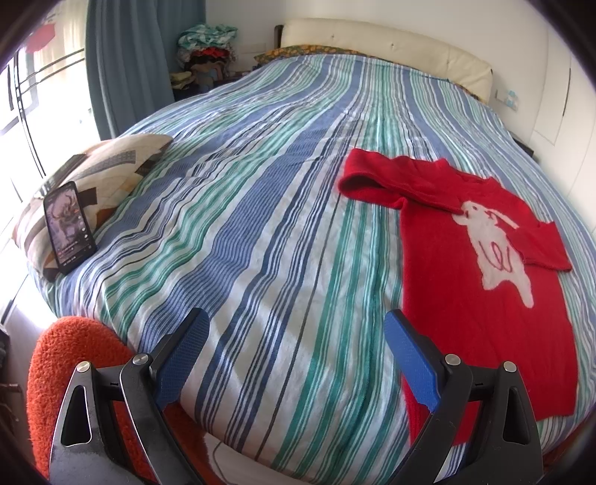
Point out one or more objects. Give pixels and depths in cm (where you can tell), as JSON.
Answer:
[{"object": "patterned pillow", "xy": [92, 179]}, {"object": "phone", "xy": [68, 226]}, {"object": "striped cover", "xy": [269, 194], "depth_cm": 30.8}, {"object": "small red sweater", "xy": [472, 268], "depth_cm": 22.4}, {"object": "orange fluffy rug", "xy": [71, 358]}]

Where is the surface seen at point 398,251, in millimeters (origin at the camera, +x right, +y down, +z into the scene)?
(118, 4, 245)

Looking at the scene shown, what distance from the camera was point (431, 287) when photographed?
0.207 metres

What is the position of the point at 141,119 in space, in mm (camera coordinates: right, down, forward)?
(-1138, -944, 1192)

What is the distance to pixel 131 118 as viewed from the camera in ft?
3.686

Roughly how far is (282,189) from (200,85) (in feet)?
6.774

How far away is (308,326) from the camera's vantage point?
0.188 metres

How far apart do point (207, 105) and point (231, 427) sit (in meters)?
0.974

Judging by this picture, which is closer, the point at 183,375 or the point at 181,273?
the point at 183,375

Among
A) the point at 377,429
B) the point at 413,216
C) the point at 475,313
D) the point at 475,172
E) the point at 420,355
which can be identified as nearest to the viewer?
the point at 420,355

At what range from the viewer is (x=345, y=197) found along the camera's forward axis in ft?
1.010

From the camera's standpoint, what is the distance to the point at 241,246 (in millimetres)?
253

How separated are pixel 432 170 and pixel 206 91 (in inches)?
82.24

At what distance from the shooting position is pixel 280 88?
941 millimetres

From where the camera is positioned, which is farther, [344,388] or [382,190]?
[382,190]

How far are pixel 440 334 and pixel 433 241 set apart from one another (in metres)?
0.123

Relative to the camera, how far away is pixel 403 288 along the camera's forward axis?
0.697 ft

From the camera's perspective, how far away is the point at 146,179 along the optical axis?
36.0 cm
